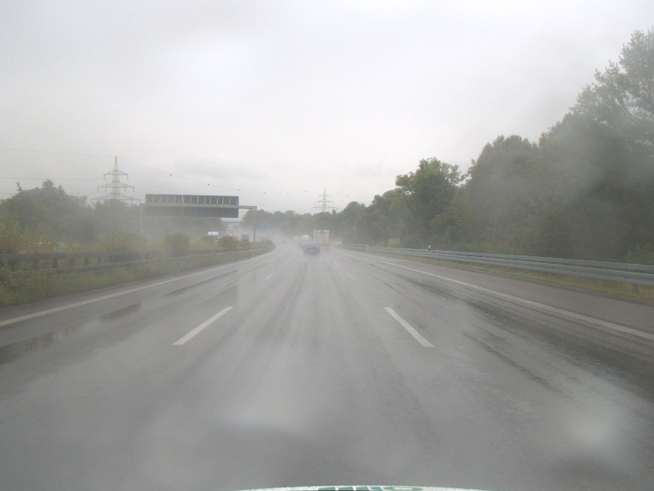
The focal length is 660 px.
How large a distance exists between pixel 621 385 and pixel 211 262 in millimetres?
38631

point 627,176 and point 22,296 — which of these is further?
point 627,176

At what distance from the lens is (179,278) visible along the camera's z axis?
2856 centimetres

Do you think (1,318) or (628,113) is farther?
(628,113)

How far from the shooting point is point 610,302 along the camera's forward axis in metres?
17.5

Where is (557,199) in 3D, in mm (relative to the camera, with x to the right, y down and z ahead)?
(13959, -2645, 39757)

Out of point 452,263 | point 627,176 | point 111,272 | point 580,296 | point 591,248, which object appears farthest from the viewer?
point 452,263

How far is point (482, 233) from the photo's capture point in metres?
65.3

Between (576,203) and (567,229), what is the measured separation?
60.9 inches

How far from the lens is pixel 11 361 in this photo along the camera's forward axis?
1637cm

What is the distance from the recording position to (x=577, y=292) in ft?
67.2

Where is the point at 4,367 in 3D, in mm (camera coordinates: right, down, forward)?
(-7664, 2749, 15792)

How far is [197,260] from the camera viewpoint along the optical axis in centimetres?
3968

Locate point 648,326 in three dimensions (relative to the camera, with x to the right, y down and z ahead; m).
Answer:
(5.97, 1.43, 12.17)

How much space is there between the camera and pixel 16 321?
13.0 meters

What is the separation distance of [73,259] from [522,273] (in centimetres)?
1937

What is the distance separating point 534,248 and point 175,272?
20.5 m

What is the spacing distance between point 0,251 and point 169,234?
20.1 m

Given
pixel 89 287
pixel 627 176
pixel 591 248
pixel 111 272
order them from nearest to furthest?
pixel 89 287, pixel 111 272, pixel 627 176, pixel 591 248

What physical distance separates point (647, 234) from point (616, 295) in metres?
18.6

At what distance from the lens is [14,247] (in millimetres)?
16858

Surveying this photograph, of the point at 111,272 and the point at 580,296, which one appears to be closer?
the point at 580,296

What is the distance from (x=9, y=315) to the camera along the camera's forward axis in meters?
14.2
